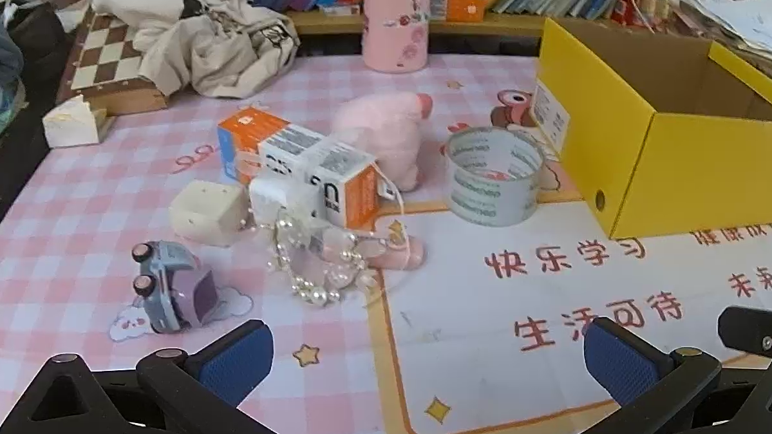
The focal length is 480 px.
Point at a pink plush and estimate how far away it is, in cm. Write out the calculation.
Position in the image: (387, 133)
Edge pixels: (331, 128), (421, 144)
Size in the image = √((421 - 331)² + (144 - 128)²) = 91 px
Physical size ≈ 7.4 cm
Depth = focal length × physical size / size in the image = 480 × 7.4 / 91 = 39.0 cm
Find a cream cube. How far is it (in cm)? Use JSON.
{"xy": [207, 212], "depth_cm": 32.9}
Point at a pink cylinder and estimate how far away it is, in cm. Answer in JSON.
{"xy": [397, 8], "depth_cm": 55.2}
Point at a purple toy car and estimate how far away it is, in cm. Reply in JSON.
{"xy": [175, 286], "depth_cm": 26.3}
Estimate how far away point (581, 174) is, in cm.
42.6
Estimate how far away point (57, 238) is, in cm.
32.7
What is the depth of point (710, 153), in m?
0.337
